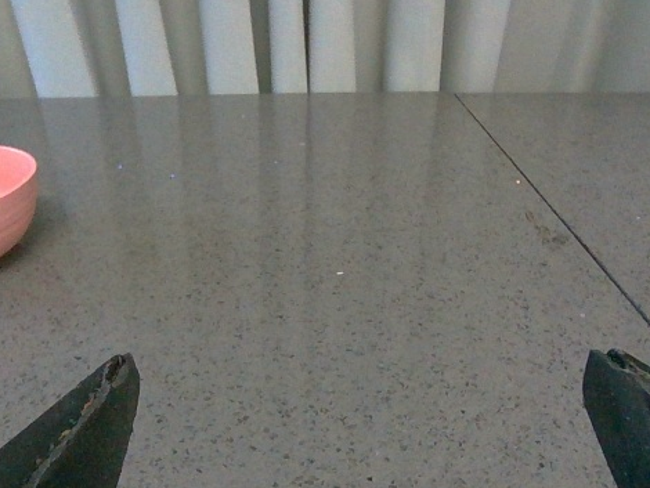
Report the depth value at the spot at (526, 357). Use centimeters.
28.8 cm
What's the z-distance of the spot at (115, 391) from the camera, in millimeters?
88 mm
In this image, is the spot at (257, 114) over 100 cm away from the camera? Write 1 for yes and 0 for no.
0
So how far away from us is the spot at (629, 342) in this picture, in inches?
11.8 in
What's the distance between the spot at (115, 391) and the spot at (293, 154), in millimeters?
454 mm
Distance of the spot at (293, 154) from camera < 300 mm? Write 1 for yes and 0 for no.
0
